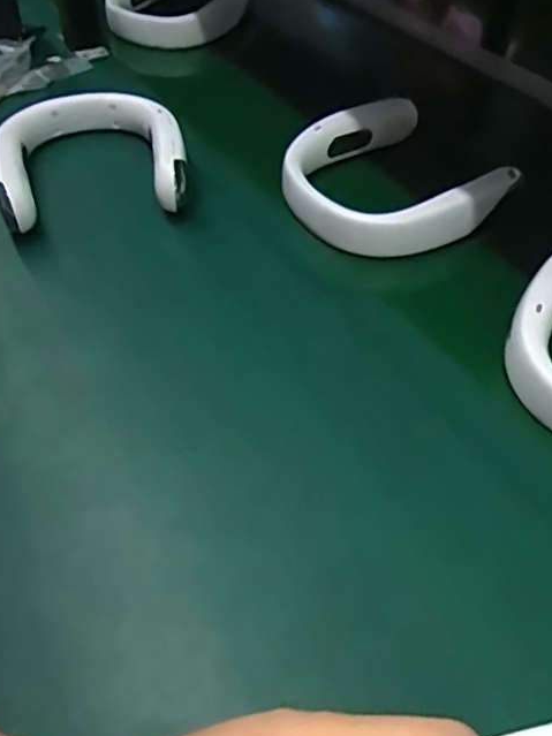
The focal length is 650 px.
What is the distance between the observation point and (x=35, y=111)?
0.672 metres

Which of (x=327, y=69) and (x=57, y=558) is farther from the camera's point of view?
(x=327, y=69)

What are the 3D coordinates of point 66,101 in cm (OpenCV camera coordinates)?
(-22.9, -29.1, 68.2)

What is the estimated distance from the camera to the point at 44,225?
23.74 inches

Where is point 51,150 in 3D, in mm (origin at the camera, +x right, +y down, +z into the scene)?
(-245, -238, 681)

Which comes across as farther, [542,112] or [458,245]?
[542,112]

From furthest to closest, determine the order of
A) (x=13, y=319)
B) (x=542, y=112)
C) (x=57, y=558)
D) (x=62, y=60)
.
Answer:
1. (x=542, y=112)
2. (x=62, y=60)
3. (x=13, y=319)
4. (x=57, y=558)

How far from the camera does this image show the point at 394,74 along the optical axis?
4.538ft

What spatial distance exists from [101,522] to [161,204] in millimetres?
326

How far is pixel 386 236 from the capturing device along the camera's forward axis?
23.73 inches

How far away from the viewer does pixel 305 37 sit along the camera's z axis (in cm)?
120.7

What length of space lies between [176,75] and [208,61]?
49 mm

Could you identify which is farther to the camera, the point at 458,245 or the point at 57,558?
the point at 458,245

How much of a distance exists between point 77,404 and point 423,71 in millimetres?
1244

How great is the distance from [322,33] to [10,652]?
119.0 cm

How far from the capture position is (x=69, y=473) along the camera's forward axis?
42.9 cm

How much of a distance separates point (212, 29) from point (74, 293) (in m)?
0.551

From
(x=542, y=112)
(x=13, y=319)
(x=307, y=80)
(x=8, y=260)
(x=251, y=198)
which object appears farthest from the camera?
(x=542, y=112)

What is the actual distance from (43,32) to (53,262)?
45.2cm

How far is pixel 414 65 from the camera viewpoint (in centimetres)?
138.2

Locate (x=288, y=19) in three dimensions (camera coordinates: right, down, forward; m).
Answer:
(0.022, -0.634, 1.153)

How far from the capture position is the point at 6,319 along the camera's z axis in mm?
534

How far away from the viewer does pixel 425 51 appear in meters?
1.360
